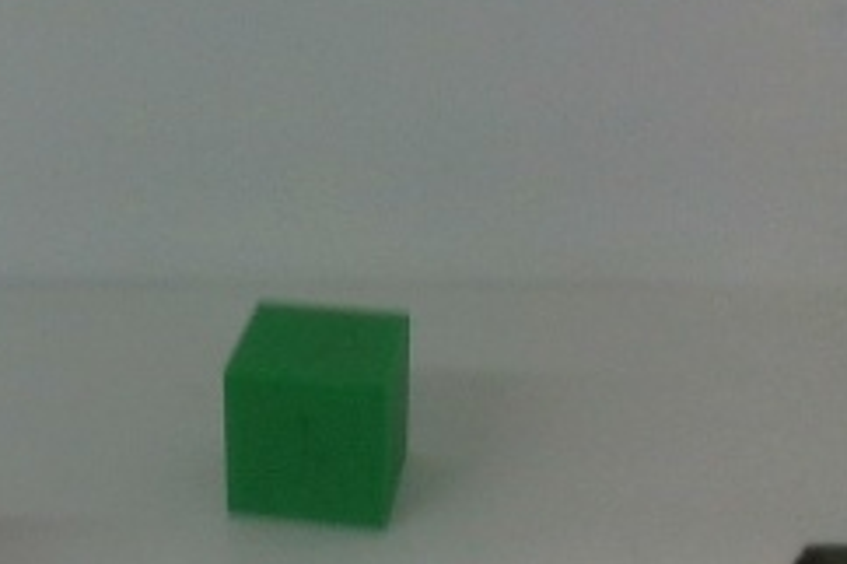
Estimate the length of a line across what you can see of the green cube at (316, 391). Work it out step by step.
Real size ≈ 6.9 cm
Endpoints: (316, 306), (316, 523)
Size in the image = 523 - 306 = 217 px
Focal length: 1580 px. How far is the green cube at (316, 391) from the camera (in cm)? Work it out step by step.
Distance = focal length * real size / size in the image = 1580 * 6.9 / 217 = 50.2 cm
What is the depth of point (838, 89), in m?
0.614
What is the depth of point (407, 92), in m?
0.621
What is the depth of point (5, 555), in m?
0.476
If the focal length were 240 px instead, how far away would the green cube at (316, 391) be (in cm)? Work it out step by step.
Distance = focal length * real size / size in the image = 240 * 6.9 / 217 = 7.6 cm
